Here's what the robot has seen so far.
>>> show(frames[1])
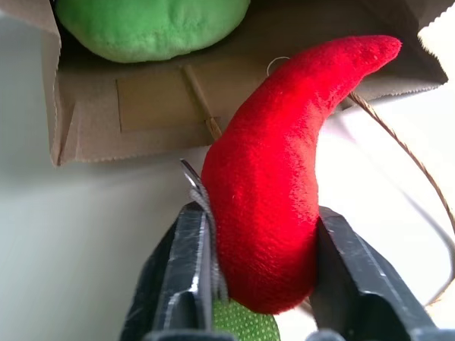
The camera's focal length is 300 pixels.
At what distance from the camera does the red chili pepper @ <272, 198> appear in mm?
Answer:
About 75 millimetres.
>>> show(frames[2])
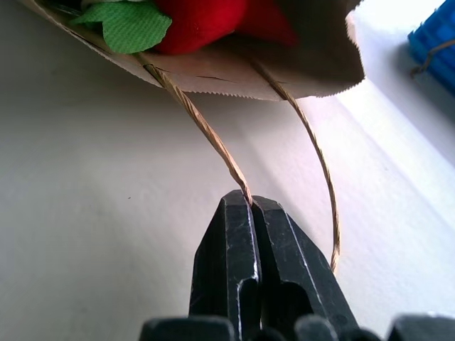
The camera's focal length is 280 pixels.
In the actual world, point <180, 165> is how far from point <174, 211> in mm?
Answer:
About 23 millimetres.
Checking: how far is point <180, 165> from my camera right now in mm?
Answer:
About 134 millimetres.
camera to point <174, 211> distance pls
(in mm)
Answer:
About 122 millimetres.
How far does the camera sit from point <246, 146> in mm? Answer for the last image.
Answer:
About 154 millimetres.
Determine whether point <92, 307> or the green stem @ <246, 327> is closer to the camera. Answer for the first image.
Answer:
The green stem @ <246, 327>.
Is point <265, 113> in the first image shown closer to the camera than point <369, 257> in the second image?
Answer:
Yep.
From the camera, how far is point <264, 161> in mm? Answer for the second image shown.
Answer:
About 154 millimetres.
